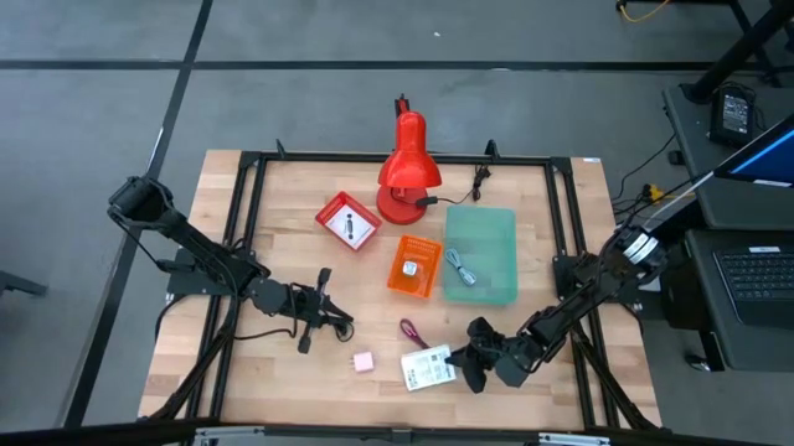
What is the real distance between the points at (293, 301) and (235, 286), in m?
0.12
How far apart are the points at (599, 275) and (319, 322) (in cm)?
54.5
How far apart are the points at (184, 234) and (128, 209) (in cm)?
10.2
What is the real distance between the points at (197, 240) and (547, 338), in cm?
71.0
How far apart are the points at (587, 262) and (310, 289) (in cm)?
61.9
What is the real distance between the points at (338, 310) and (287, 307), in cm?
10.8
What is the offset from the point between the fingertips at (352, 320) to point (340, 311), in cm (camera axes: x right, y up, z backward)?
-2.5, 2.2, 1.3
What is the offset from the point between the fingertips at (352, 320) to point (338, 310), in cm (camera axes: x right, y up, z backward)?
-3.0, 2.5, 1.5
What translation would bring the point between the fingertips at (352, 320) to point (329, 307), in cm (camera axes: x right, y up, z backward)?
-4.7, 3.3, 2.7
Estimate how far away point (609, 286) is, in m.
0.67
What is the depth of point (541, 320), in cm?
79.3
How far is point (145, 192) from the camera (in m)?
0.72
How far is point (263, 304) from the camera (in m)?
0.73
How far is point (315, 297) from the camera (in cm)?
78.3
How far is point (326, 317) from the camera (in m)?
0.83
